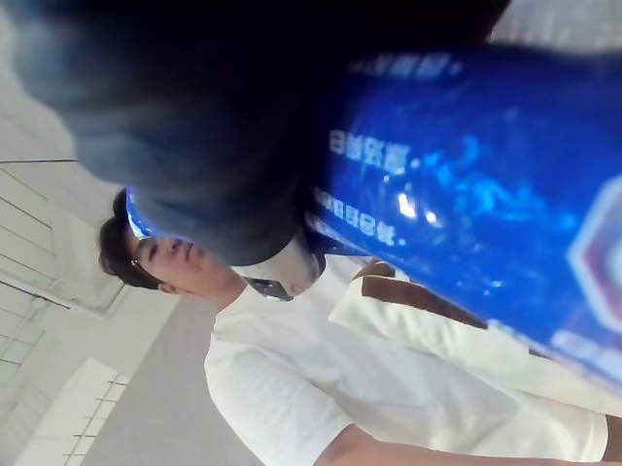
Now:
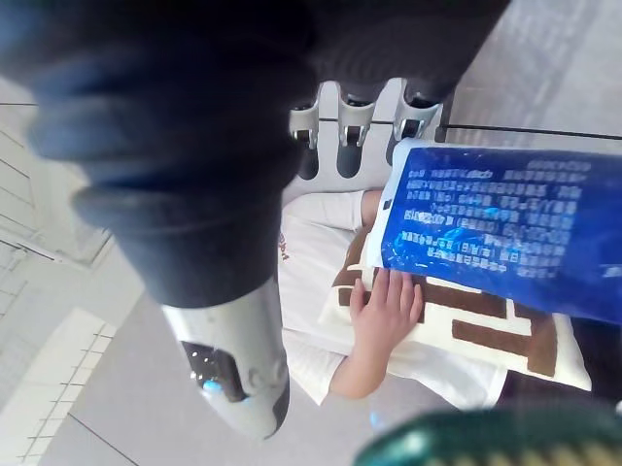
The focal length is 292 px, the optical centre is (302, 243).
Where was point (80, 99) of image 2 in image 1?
on the gripper
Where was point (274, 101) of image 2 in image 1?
on the gripper
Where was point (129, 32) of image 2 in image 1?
on the gripper
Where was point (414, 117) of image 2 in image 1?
moved
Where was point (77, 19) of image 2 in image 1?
on the gripper
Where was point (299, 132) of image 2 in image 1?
hidden
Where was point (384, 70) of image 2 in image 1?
on the gripper
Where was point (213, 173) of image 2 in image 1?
on the gripper
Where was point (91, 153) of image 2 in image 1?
on the gripper
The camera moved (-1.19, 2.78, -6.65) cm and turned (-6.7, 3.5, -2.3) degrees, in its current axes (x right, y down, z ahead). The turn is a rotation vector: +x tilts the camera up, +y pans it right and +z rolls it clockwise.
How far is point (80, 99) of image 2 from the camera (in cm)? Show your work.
In image 1: it moves with the camera, so can't triangulate
Depth by eye: about 4.4 cm
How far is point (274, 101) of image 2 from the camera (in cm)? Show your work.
In image 1: it moves with the camera, so can't triangulate
Depth by eye: about 5.5 cm
